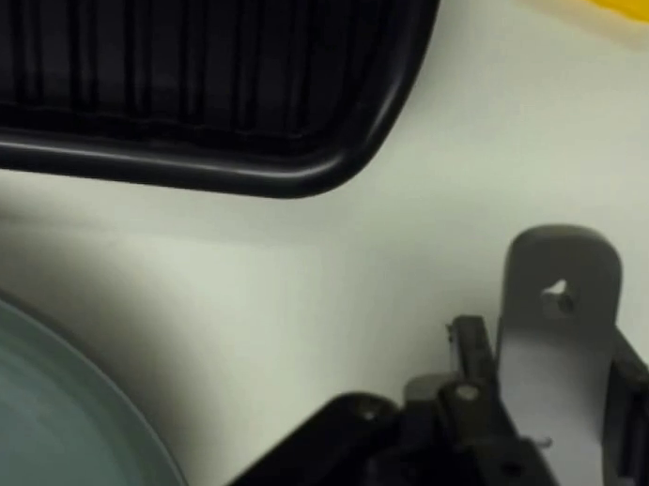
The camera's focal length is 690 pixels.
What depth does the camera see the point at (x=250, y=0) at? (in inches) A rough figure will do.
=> 9 in
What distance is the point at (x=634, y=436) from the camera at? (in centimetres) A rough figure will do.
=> 13 cm
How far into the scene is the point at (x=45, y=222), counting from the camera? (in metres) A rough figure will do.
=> 0.26 m
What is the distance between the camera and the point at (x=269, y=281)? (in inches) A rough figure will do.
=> 10 in
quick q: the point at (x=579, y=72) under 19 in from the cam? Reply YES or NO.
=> YES
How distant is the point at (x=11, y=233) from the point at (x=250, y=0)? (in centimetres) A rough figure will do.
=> 12 cm
